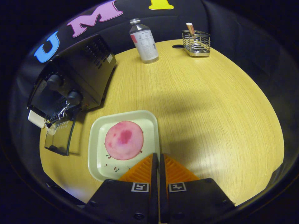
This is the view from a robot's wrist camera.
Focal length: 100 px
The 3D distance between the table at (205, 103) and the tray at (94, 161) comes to 26.8 centimeters.
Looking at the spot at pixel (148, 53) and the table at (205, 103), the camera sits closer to the table at (205, 103).
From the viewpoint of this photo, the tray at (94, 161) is 16.9 centimeters away.
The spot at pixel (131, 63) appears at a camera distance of 33.2 centimeters.
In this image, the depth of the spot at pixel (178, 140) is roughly 15.9 centimeters.
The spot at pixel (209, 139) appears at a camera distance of 14.3 centimeters.
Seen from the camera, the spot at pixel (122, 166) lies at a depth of 15.7 centimeters.
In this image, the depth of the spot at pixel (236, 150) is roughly 11.4 centimeters.
